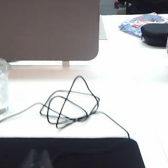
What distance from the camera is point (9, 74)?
706 millimetres

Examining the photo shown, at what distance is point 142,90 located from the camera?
630 mm

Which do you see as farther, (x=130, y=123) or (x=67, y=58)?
(x=67, y=58)

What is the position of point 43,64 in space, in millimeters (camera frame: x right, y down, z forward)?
(-134, -63, 775)

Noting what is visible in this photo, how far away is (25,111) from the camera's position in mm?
543

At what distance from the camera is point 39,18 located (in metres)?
0.671

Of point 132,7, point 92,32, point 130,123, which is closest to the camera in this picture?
point 130,123

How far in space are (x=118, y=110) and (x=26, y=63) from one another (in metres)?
0.378

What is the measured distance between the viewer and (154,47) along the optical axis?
35.90 inches

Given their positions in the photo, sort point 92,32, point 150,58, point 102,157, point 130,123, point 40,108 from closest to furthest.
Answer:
point 102,157
point 130,123
point 40,108
point 92,32
point 150,58

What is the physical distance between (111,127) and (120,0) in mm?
3396

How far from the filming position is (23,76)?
69.6 centimetres

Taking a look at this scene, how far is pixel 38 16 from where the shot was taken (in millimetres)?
669

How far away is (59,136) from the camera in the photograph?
1.537 feet

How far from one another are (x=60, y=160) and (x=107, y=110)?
0.181 metres

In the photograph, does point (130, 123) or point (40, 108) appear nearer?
point (130, 123)

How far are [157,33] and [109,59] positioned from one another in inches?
8.92

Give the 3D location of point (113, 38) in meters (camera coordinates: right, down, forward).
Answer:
(0.124, -0.189, 1.008)

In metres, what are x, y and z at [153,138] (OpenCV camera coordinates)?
(0.128, 0.100, 0.471)

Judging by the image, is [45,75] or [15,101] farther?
[45,75]

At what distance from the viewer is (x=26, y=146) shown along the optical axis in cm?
43.8

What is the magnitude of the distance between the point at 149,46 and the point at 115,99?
0.416 metres

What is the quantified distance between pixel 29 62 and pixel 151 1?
2479mm
